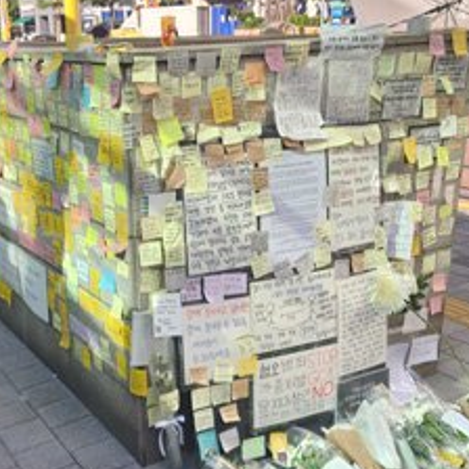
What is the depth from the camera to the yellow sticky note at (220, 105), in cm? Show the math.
Opposite edges: (219, 85), (224, 124)
Physical size parallel to the image plane ≈ 17.0 cm
Size in the image = √((224 − 219)² + (124 − 85)²) = 39 px
Focal length ≈ 690 px
Distance = focal length × physical size / size in the image = 690 × 17.0 / 39 = 300.8 cm
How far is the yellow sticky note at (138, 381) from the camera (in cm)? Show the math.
Opposite edges: (138, 367), (138, 397)
Physical size parallel to the image plane ≈ 14.3 cm
Size in the image = 397 − 367 = 30 px
Distance = focal length × physical size / size in the image = 690 × 14.3 / 30 = 328.9 cm
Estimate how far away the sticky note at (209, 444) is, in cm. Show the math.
Opposite edges: (202, 431), (208, 459)
Physical size parallel to the image plane ≈ 14.5 cm
Size in the image = √((208 − 202)² + (459 − 431)²) = 29 px
Distance = focal length × physical size / size in the image = 690 × 14.5 / 29 = 345.0 cm
